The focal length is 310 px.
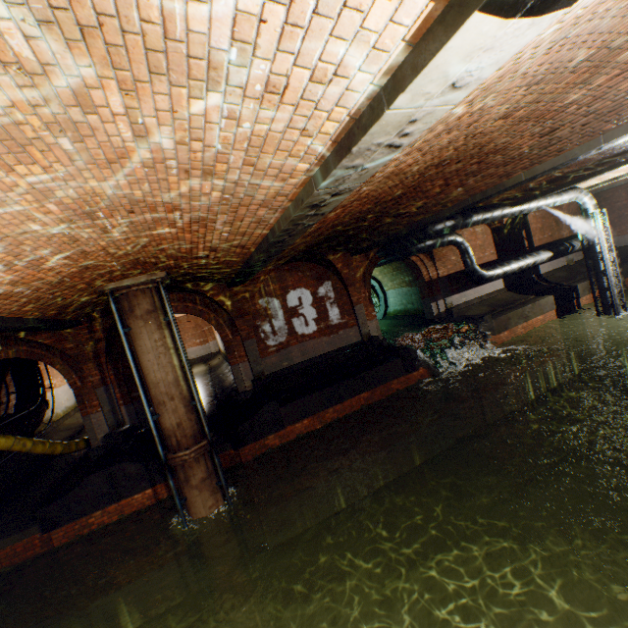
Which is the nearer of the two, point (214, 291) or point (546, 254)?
point (214, 291)

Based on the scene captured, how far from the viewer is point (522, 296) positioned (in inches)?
642

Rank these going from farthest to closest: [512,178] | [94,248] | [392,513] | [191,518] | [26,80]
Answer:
1. [392,513]
2. [191,518]
3. [512,178]
4. [94,248]
5. [26,80]

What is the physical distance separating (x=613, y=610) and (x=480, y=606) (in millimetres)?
2730

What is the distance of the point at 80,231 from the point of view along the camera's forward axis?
3691 millimetres

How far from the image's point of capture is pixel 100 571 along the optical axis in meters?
8.51

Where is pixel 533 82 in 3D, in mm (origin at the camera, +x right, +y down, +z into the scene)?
(2236, -2356, 3201)

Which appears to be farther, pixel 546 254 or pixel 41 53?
pixel 546 254

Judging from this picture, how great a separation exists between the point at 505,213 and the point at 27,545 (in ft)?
58.1

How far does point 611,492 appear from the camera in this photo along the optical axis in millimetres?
9984

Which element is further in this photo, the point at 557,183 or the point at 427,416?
the point at 427,416

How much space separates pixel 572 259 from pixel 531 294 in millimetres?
6070

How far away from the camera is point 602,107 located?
4152 mm

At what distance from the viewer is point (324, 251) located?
38.4 feet

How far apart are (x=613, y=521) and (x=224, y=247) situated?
42.5 feet

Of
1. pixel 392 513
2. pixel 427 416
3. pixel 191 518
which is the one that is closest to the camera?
pixel 191 518

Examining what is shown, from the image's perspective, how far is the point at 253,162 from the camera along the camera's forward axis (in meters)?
2.76

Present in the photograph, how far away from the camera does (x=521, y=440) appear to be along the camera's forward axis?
12836mm

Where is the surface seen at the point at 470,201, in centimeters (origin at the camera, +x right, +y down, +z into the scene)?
(359, -258, 721)

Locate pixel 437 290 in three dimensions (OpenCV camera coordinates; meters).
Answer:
(6.13, -1.15, 15.63)

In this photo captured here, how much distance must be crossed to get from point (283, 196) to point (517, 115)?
10.5ft

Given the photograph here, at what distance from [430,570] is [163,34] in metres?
12.1

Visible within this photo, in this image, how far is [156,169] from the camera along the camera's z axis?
271 centimetres
